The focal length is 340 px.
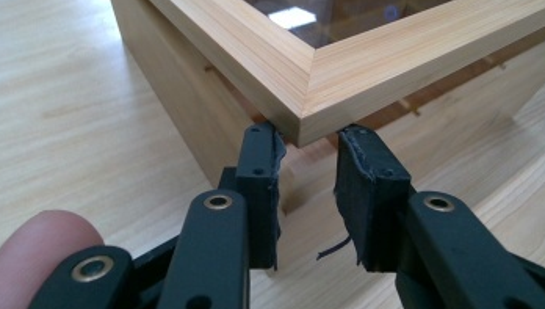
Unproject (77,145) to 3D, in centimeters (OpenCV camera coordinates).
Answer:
(-12.4, -0.6, 21.6)

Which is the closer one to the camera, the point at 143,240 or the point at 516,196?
the point at 143,240

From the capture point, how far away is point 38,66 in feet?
0.83

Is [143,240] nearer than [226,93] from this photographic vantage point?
No

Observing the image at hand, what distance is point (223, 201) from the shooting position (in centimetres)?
7.2

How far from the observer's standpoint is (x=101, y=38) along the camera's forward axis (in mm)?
279

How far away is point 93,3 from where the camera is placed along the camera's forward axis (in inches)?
12.05

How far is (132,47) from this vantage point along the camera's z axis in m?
0.26

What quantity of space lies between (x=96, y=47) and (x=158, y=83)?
0.307 ft

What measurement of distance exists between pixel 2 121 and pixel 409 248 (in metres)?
0.26

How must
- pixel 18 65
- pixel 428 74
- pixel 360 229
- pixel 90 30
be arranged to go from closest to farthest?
pixel 360 229, pixel 428 74, pixel 18 65, pixel 90 30

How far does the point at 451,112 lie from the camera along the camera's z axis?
0.17 m

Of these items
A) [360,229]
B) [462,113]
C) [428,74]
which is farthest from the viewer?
[462,113]

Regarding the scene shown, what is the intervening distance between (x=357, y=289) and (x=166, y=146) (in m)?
0.14

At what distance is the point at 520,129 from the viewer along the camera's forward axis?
0.26 meters

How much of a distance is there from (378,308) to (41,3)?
36.1cm

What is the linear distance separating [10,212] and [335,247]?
0.18 meters

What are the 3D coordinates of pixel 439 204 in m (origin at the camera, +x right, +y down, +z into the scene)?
(0.035, 0.011, 0.072)

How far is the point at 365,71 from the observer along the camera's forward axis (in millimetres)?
98

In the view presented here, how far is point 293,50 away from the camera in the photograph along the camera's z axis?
105 millimetres

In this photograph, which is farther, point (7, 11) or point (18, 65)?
point (7, 11)

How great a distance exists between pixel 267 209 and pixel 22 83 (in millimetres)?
252

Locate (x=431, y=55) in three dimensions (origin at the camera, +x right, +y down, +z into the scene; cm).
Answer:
(5.0, -3.1, 10.5)
